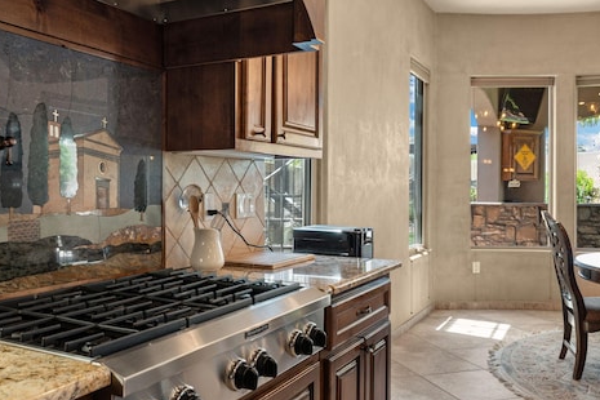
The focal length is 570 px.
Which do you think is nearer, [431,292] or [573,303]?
[573,303]

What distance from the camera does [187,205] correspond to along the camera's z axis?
7.65ft

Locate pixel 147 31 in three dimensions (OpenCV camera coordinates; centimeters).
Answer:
(-58, -64, 213)

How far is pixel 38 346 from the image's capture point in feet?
3.81

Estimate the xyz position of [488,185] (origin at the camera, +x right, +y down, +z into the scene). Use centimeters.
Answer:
(198, -16, 611)

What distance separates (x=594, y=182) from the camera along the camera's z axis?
603 cm

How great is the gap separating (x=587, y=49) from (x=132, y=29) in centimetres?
530

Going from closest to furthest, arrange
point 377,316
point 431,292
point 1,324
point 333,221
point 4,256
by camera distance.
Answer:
point 1,324 < point 4,256 < point 377,316 < point 333,221 < point 431,292

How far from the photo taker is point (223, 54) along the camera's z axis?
2075 millimetres

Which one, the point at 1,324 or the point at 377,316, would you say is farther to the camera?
the point at 377,316

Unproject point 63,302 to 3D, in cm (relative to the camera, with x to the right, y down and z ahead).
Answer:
(-65, 28, 153)

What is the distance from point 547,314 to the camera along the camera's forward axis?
227 inches

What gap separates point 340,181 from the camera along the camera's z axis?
3.71 m

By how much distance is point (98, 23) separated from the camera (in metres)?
1.91

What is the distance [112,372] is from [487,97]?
5.76 metres

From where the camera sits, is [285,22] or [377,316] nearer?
[285,22]

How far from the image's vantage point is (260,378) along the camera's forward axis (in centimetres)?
155

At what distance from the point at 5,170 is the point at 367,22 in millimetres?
3118

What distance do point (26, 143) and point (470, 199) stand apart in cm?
511

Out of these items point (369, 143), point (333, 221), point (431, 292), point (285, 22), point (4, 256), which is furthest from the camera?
point (431, 292)

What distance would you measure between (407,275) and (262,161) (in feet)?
8.35

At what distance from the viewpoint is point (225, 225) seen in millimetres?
2550

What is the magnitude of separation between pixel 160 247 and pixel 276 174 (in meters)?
1.35
